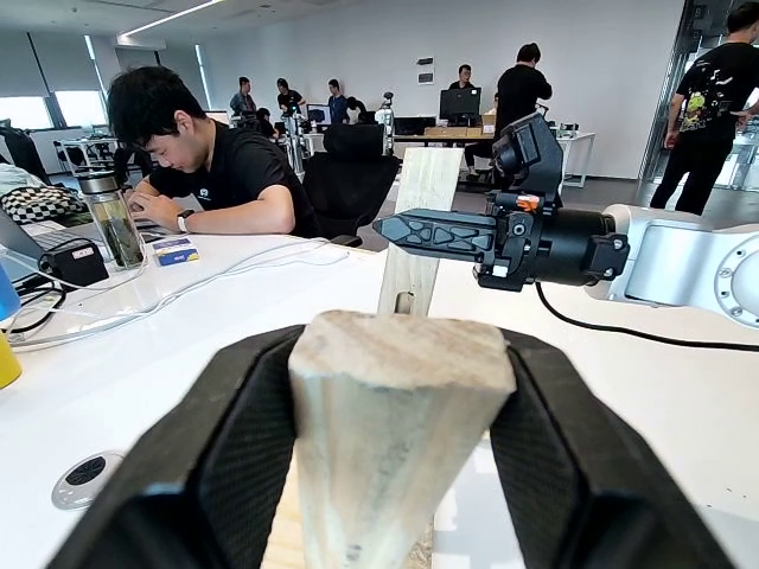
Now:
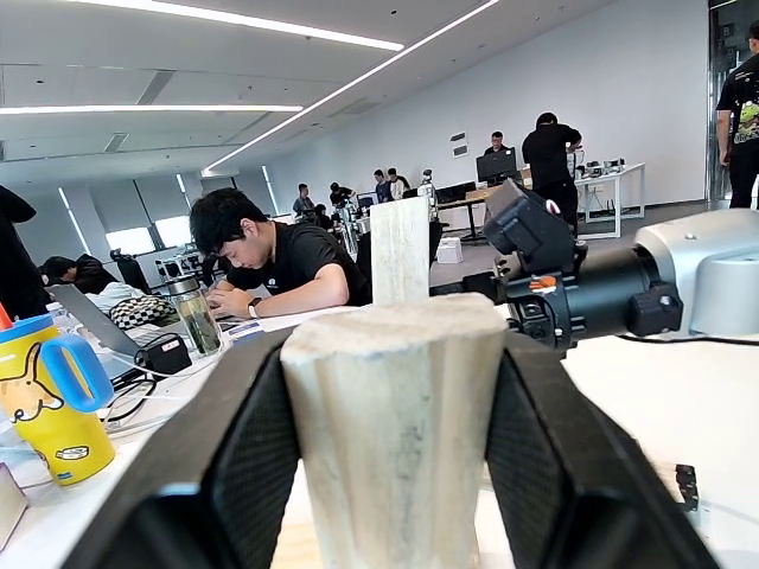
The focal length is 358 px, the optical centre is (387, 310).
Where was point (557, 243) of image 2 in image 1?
moved
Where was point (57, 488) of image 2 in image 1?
out of view
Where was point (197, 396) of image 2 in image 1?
on the gripper
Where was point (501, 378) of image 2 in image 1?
on the gripper
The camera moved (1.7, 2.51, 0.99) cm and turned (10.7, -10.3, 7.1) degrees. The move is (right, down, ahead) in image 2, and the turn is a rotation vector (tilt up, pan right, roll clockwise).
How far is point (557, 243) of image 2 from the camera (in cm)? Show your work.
Match in image 1: it moved, so can't triangulate
Depth by eye ≈ 19.2 cm
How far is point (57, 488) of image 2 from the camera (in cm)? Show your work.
Match in image 1: out of view, so can't triangulate
Depth by eye ≈ 35.0 cm
